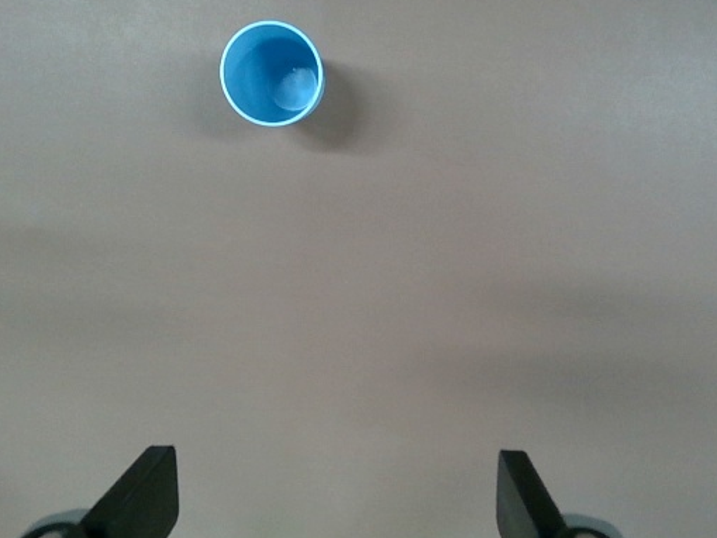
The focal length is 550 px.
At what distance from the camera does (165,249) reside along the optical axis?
559mm

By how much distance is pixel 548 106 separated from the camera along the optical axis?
1.668 feet

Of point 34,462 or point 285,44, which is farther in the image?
point 34,462

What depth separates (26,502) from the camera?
0.636 meters

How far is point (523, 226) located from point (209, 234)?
314mm

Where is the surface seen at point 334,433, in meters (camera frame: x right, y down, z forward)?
(-0.026, 0.179, 0.599)

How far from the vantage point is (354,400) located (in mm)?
589

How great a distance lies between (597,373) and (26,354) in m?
0.610

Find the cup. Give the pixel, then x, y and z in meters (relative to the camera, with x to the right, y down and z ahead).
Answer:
(272, 73), at (-0.080, -0.182, 0.509)

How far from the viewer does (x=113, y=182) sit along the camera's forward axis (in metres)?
0.545

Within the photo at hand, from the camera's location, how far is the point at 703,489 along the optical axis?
23.40 inches

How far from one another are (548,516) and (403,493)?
53.7cm

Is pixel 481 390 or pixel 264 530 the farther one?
pixel 264 530

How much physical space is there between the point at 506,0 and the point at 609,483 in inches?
20.42

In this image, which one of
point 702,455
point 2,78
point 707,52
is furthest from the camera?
point 702,455

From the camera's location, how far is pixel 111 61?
51.8 centimetres

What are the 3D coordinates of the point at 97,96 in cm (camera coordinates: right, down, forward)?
(-25.0, -16.6, 52.6)

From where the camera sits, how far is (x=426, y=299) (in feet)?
1.832
